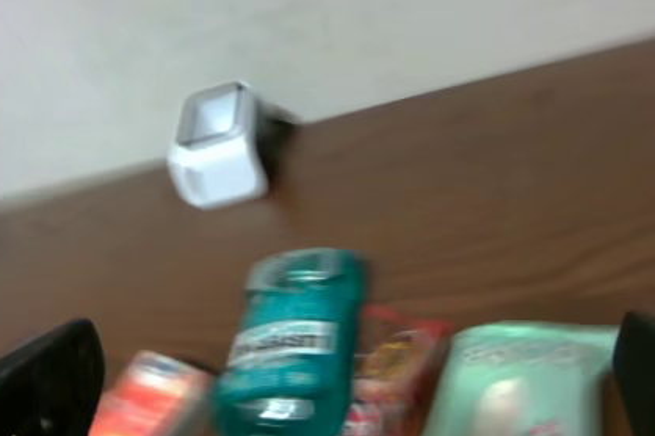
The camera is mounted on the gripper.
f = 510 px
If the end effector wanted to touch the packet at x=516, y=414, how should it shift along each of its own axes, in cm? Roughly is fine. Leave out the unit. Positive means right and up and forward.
(7, -11, 8)

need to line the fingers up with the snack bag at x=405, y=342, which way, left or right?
right

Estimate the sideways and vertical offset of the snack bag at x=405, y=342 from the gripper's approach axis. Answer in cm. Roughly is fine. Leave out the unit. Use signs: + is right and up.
(3, -13)

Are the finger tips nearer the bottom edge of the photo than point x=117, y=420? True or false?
False.

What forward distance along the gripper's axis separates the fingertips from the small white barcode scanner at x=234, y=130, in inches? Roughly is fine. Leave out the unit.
16

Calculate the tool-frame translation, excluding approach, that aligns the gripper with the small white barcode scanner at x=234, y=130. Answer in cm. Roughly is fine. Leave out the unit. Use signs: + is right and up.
(-12, -10)

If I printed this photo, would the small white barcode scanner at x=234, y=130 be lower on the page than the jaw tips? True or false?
False.

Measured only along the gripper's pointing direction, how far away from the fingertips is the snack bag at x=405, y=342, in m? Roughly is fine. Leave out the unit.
0.15

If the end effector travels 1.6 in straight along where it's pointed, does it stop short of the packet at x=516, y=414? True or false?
True.

